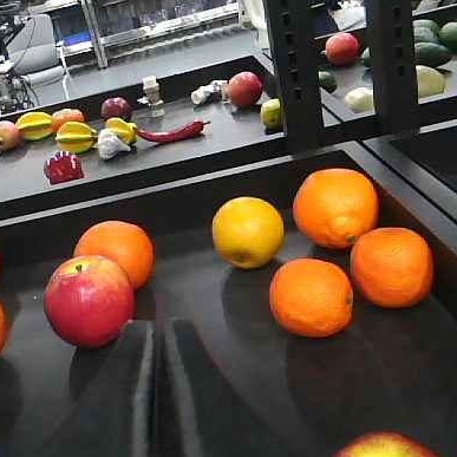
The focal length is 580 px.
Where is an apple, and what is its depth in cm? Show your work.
Location: (89, 300)
Opposite edges: (48, 320), (129, 279)
Apparent size = sqrt((129 - 48)**2 + (320 - 279)**2) = 91 px
Physical size ~ 9.3 cm
Distance from the camera = focal length * physical size / apparent size = 580 * 9.3 / 91 = 59.3 cm
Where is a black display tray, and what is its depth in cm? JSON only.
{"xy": [428, 371], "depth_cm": 48.1}
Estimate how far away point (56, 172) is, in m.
1.10
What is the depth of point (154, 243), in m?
0.84
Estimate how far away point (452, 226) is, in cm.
55.2
